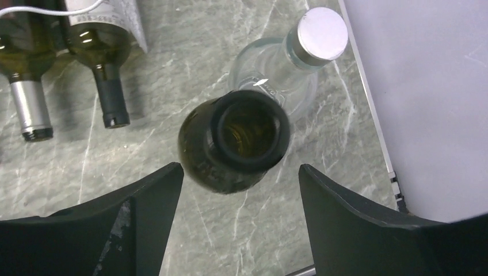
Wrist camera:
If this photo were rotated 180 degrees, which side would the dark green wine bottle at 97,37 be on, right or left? right
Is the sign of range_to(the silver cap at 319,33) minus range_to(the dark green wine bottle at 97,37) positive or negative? negative
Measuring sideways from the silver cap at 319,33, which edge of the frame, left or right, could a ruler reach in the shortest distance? right
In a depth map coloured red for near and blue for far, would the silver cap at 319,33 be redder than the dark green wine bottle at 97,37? yes
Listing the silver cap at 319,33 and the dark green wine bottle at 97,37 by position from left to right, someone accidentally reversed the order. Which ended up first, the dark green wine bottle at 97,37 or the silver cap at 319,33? the silver cap
